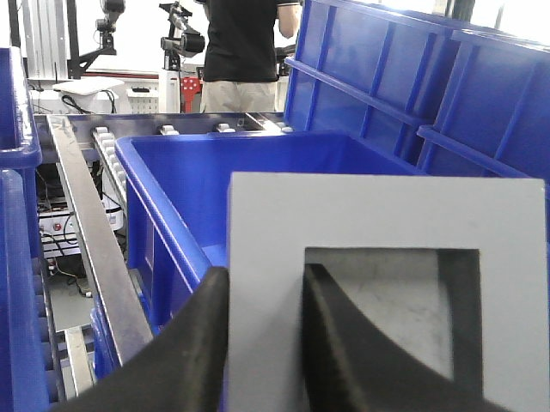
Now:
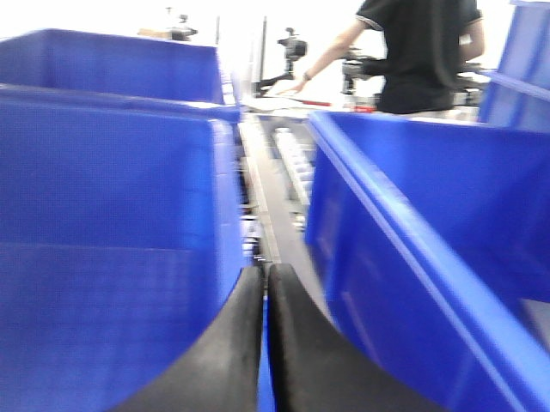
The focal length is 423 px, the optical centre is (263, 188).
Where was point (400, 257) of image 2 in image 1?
hidden
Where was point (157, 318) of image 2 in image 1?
out of view
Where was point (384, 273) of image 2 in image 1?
hidden
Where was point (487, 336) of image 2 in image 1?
hidden
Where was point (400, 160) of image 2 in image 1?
[212, 173]
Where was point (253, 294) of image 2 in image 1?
on the gripper
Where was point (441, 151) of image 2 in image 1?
[247, 159]
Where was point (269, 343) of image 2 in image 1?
on the gripper
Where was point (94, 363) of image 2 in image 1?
out of view
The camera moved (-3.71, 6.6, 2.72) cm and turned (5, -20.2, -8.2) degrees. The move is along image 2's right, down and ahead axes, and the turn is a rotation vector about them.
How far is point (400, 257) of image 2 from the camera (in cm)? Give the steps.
Match in image 1: hidden, so can't triangulate
Estimated depth ≈ 27.6 cm
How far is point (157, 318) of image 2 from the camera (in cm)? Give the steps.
Match in image 1: out of view, so can't triangulate
Estimated depth ≈ 38.2 cm
